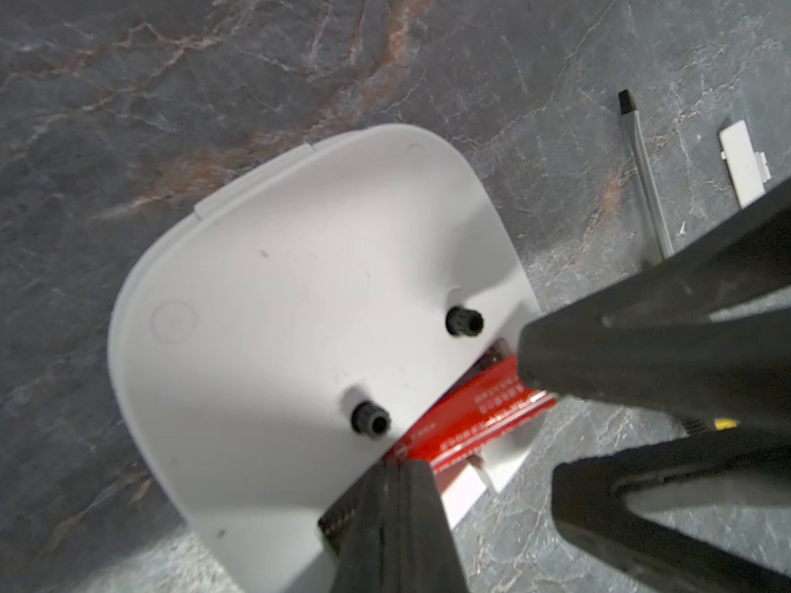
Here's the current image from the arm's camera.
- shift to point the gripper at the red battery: Right: 24 millimeters, up: 10 millimeters.
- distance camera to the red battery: 104 millimeters.
